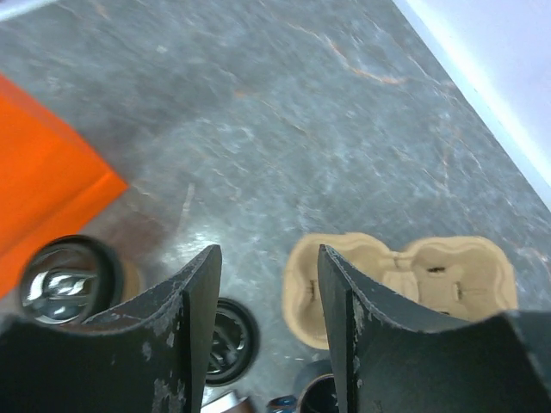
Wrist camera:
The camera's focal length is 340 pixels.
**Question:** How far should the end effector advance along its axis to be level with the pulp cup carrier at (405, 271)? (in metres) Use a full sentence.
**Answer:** Looking down the gripper's axis, the fingertips are behind the pulp cup carrier at (405, 271) by 0.079 m.

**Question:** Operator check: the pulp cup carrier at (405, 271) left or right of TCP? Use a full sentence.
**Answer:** Measured against the claw, the pulp cup carrier at (405, 271) lies right.

